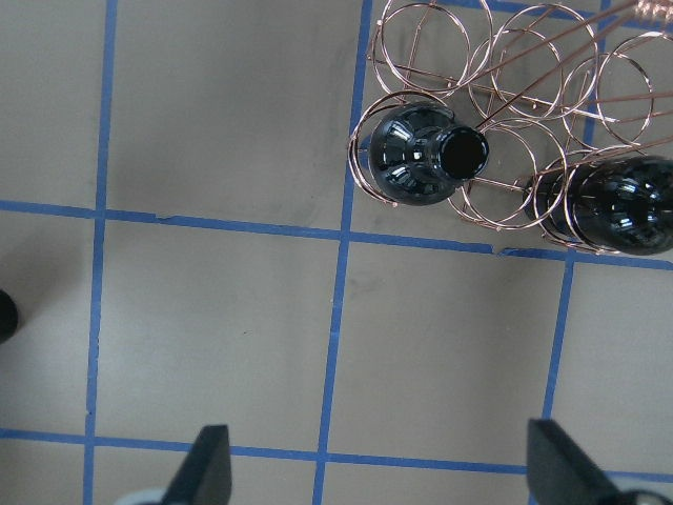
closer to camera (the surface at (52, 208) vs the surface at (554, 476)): surface at (554, 476)
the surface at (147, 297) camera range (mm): 495
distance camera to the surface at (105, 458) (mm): 514
